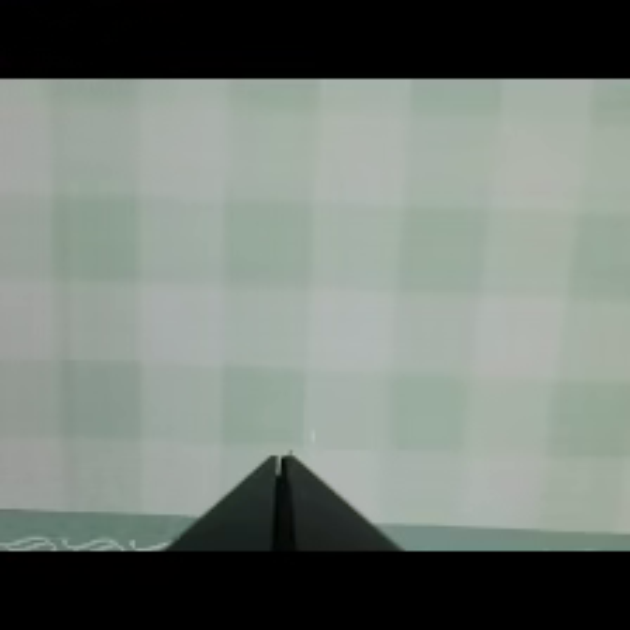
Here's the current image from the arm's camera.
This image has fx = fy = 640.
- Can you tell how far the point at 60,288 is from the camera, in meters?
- approximately 0.316 meters
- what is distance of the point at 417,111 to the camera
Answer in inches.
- approximately 11.8 inches
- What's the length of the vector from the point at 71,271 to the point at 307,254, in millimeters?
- approximately 115 millimeters
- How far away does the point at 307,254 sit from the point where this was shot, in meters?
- approximately 0.312 meters
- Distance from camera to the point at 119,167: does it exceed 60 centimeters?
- no
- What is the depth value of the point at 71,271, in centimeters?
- approximately 31.4 centimeters
